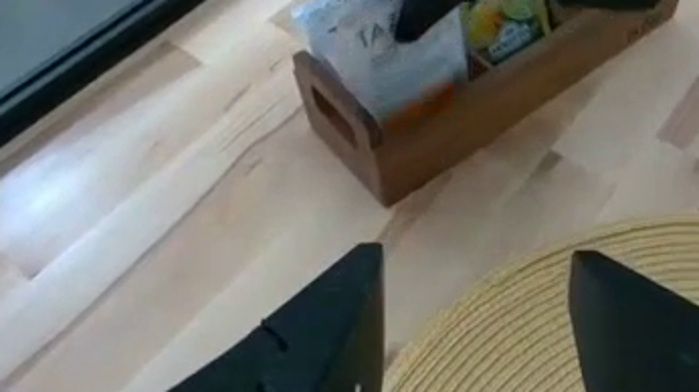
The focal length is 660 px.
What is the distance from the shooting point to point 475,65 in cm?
35.8

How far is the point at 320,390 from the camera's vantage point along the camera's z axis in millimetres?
65

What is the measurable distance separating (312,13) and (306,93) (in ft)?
0.161

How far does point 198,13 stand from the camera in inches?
18.71

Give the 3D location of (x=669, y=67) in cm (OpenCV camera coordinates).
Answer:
(20.0, -8.0, 38.5)

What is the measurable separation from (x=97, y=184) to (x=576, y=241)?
273mm

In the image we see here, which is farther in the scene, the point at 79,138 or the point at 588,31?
the point at 79,138

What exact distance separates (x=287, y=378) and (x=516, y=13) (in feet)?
1.145

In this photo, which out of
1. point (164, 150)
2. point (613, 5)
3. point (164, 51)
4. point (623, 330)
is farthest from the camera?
point (164, 51)

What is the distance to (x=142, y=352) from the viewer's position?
335 millimetres

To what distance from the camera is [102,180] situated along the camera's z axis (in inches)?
15.75

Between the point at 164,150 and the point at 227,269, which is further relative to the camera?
the point at 164,150

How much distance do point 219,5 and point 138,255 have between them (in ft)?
0.664

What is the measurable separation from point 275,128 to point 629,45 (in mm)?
230

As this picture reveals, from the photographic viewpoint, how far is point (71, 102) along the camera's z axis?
0.441 meters

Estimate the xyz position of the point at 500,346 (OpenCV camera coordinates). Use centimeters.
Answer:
(7.1, 7.1, 30.6)

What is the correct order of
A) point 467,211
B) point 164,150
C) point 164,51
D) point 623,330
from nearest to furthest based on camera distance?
point 623,330, point 467,211, point 164,150, point 164,51

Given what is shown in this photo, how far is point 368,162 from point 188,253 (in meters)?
0.108

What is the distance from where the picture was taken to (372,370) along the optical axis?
93 millimetres

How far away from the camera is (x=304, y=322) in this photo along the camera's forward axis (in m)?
0.079

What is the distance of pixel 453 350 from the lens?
308 millimetres

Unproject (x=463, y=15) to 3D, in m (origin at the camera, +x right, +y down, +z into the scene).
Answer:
(0.065, -0.103, 0.362)

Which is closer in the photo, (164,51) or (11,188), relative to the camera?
(11,188)
